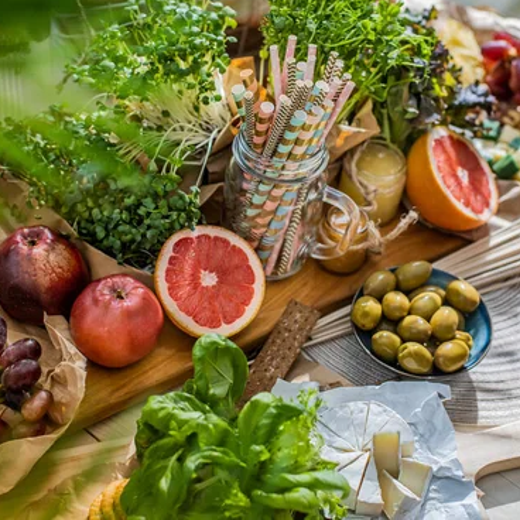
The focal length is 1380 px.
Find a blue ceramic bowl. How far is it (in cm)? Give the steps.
Position in the image: (471, 322)
Opposite edges: (358, 338), (489, 327)
Span in pixels = sqrt((489 - 358)**2 + (338 - 327)**2) = 131 px
Physical span ~ 12.5 cm
Distance = focal length * physical span / span in pixels = 1380 * 12.5 / 131 = 131.7 cm
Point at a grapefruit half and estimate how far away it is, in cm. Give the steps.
Position in the image: (209, 281)
Opposite edges: (170, 238), (247, 324)
Span in pixels = sqrt((247 - 170)**2 + (324 - 238)**2) = 115 px
Physical span ~ 10.7 cm
Distance = focal length * physical span / span in pixels = 1380 * 10.7 / 115 = 128.4 cm
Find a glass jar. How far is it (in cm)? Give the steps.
Position in the image: (283, 208)
Opposite edges: (231, 160), (338, 256)
Span in pixels = sqrt((338 - 231)**2 + (256 - 160)**2) = 144 px
Physical span ~ 13.5 cm
Distance = focal length * physical span / span in pixels = 1380 * 13.5 / 144 = 129.4 cm
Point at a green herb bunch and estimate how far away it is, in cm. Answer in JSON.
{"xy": [92, 181], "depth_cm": 124.3}
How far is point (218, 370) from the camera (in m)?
1.137
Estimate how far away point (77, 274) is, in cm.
124.3
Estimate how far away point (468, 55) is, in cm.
156.9
